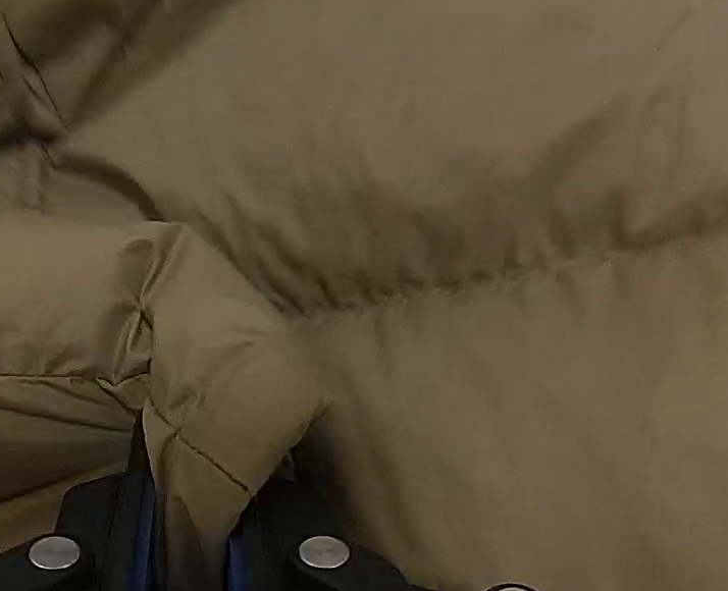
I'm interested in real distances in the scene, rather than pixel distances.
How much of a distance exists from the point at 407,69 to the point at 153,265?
6.5 centimetres

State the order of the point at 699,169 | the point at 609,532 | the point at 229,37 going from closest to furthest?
the point at 609,532 < the point at 699,169 < the point at 229,37

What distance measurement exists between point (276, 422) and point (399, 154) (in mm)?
57

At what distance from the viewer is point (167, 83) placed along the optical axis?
5.34 inches

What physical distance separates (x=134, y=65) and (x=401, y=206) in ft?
0.253

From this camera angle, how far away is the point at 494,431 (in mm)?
103

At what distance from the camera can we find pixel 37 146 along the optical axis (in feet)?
0.477

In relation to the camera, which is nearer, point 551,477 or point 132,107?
point 551,477

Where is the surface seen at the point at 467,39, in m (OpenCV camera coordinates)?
(0.025, -0.053, 0.125)

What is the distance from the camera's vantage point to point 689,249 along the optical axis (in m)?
0.111

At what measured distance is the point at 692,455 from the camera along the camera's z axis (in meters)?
0.096

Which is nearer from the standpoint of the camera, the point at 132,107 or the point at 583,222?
the point at 583,222

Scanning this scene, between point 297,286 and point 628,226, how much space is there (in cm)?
6.6

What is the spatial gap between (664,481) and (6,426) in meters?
0.116

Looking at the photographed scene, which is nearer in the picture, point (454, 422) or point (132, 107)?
point (454, 422)

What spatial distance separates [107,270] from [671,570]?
11.2 centimetres

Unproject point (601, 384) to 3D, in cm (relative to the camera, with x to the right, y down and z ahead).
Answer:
(4.2, 1.5, 10.3)

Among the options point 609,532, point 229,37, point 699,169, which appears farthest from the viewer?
point 229,37

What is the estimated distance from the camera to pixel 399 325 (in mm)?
116

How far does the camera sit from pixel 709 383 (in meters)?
0.101

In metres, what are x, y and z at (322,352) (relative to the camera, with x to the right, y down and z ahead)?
(-0.008, 0.010, 0.117)

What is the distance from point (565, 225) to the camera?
114mm

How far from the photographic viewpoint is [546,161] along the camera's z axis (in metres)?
0.117
